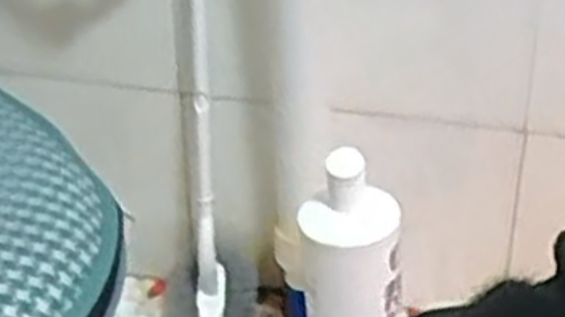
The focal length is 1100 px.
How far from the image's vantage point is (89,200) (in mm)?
575

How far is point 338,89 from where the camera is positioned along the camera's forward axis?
92.1 centimetres

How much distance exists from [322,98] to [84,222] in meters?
0.396

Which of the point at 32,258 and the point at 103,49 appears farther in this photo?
the point at 103,49

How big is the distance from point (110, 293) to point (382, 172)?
0.440m

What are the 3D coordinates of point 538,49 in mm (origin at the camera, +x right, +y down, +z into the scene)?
(213, -91, 899)

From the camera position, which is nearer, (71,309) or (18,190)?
(71,309)

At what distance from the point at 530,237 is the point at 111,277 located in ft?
1.669

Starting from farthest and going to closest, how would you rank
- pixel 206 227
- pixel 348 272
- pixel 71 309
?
1. pixel 206 227
2. pixel 348 272
3. pixel 71 309

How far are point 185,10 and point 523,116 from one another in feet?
0.996

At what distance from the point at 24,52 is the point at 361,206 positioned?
1.124ft

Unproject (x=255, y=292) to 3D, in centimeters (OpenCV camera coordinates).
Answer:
(-2.5, 12.6, 106.0)

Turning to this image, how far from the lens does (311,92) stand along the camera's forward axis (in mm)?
918

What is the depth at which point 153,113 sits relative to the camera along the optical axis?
1.014 m

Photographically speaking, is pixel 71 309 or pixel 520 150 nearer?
pixel 71 309

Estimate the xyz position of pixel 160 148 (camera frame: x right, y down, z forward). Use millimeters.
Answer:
(-113, -9, 1038)

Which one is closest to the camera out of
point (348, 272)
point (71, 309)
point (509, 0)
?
point (71, 309)

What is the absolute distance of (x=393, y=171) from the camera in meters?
0.941

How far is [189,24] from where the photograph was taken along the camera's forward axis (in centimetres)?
96.7

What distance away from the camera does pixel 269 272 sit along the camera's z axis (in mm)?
1075

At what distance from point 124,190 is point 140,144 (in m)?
0.049

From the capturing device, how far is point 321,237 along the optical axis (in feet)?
2.634

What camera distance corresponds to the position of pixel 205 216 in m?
0.983
